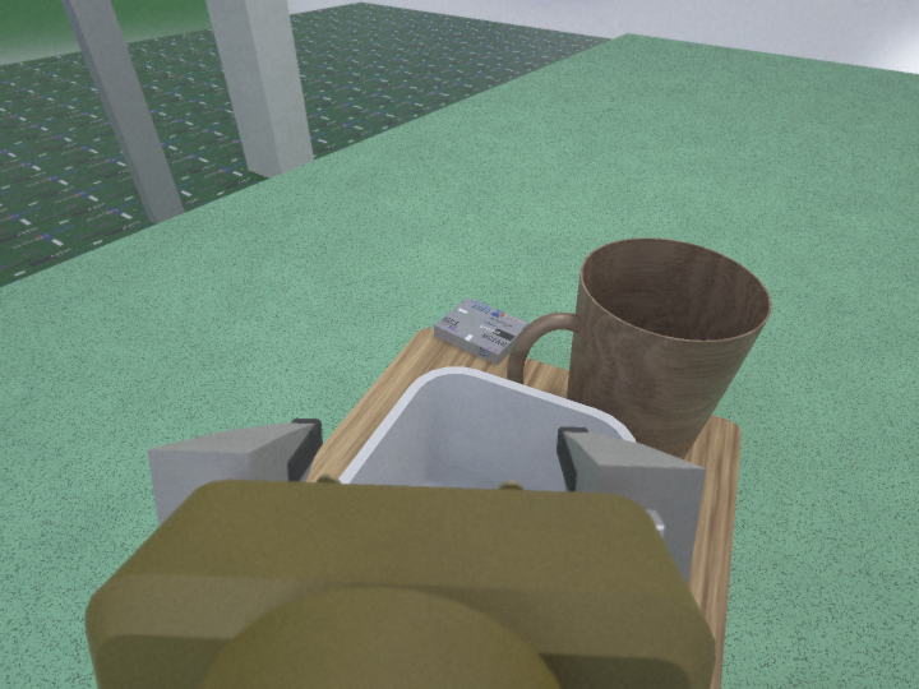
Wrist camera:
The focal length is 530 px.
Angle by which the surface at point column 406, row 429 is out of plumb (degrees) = 0
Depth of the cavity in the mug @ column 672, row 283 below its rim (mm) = 118
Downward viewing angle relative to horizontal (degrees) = 41
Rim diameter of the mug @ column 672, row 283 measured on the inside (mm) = 97
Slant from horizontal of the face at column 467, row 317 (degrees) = 0
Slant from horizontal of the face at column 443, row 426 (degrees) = 90
